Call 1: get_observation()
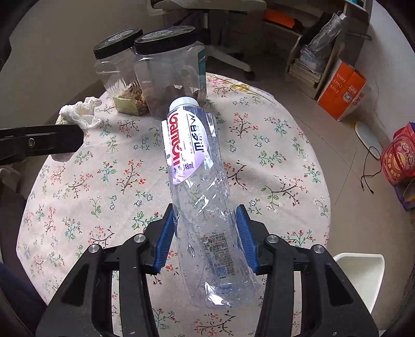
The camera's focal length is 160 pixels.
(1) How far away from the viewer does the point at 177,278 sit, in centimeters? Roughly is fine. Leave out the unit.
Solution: 17
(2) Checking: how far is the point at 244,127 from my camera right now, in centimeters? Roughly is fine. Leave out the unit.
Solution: 27
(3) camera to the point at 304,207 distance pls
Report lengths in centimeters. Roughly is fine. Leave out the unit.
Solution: 20
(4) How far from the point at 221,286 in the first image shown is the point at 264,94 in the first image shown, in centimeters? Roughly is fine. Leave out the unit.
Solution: 36
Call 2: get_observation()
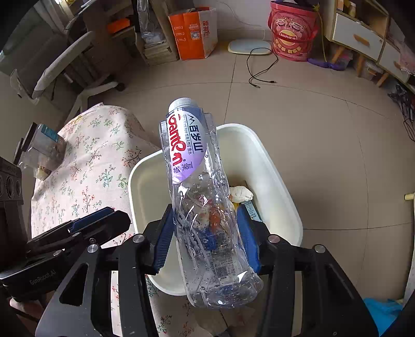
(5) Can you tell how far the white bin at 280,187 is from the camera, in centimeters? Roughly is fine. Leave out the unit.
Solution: 20
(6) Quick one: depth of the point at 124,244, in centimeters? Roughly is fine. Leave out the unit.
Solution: 7
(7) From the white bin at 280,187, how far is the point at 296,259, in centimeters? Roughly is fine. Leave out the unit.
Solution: 15
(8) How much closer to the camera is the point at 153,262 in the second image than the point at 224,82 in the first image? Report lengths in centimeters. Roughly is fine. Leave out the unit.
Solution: 26
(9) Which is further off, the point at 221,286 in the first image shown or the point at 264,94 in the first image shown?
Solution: point at 264,94 in the first image shown
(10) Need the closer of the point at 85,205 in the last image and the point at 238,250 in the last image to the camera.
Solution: point at 238,250 in the last image
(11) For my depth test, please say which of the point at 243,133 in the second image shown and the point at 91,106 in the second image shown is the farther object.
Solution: point at 91,106 in the second image shown
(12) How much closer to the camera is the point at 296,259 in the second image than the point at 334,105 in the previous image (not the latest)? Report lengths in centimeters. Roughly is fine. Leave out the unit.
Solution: 58
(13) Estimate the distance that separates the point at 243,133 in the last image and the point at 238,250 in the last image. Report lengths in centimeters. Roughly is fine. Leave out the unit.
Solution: 19
